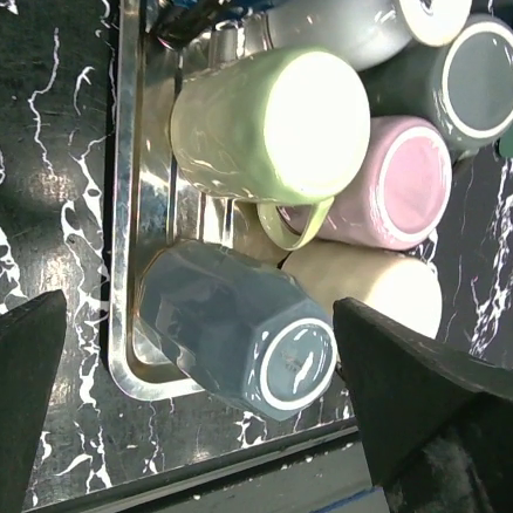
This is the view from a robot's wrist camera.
Would the white mug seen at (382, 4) appear on the right or left if this photo were shown unmirrored? Right
To nudge the white mug with the gripper, which way should the gripper head, right or left, from the camera's view? Right
